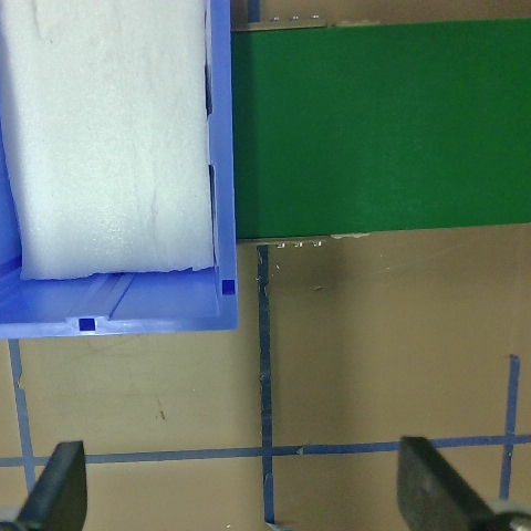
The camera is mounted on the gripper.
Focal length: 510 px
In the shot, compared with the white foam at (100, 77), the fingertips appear lower.
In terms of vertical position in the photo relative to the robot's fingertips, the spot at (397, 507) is further down.
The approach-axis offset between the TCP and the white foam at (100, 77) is 270mm.
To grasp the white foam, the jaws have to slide left.
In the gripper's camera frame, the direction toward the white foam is up.
